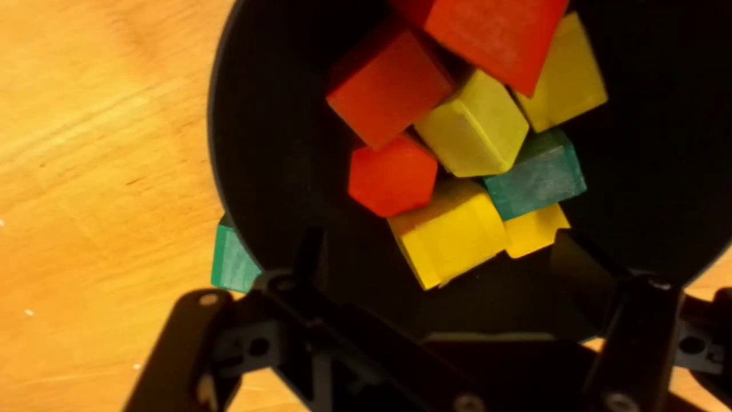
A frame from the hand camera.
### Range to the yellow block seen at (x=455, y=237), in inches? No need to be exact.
7 in

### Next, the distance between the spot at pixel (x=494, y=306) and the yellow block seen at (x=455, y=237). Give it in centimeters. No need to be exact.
4 cm

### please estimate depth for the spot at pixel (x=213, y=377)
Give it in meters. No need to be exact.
0.09 m

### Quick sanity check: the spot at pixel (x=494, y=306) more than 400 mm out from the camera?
no

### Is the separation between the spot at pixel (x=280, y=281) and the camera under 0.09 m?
no

